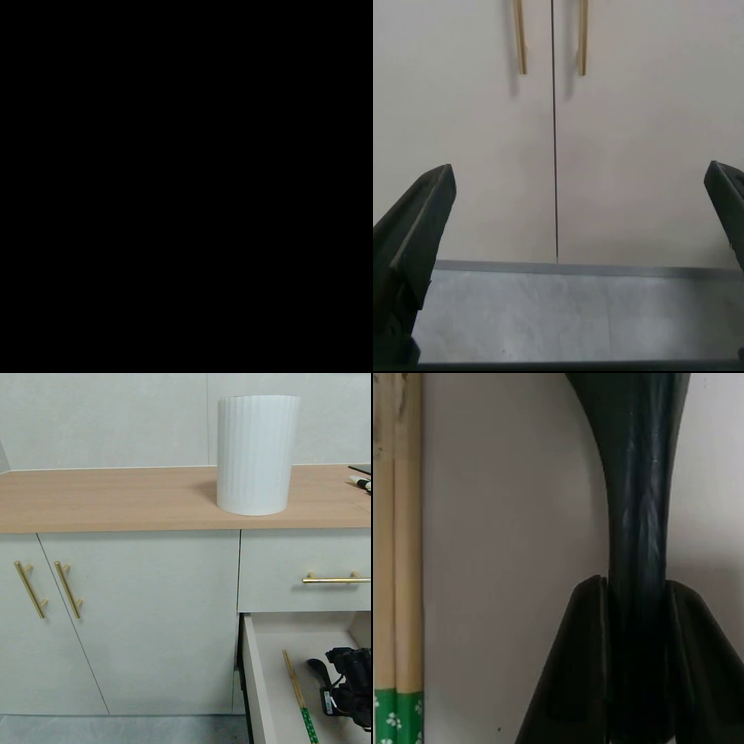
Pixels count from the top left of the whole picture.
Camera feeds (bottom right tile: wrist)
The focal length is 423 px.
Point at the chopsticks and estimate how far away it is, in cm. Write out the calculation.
Pixel: (396, 567)
Endpoints: (376, 599), (423, 598)
Size in the image = sqrt((423 - 376)^2 + (599 - 598)^2) = 47 px
True size ≈ 1.2 cm
Depth = focal length * true size / size in the image = 423 * 1.2 / 47 = 10.8 cm
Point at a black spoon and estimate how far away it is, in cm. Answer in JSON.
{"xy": [633, 502], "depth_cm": 10.5}
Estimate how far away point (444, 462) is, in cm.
11.8
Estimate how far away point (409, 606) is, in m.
0.116
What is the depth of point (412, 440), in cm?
11.5
